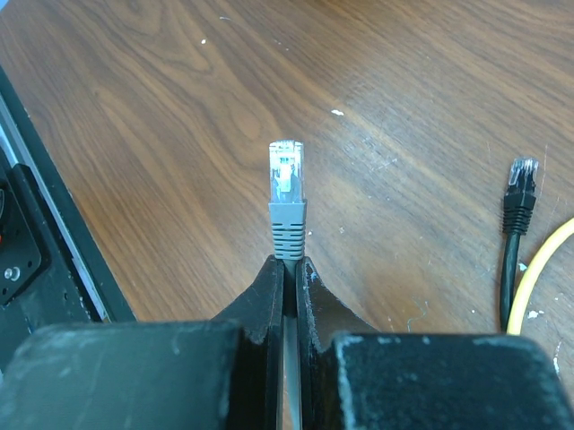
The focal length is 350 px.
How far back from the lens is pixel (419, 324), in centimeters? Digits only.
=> 20.9
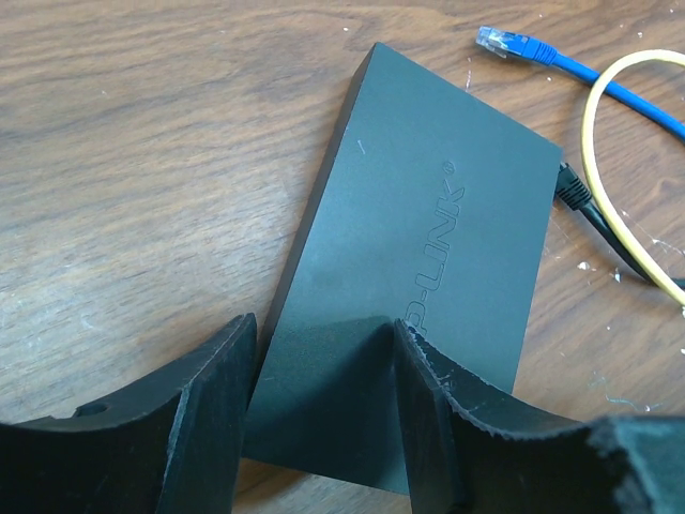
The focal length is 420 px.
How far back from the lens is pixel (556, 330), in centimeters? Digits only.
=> 20.9
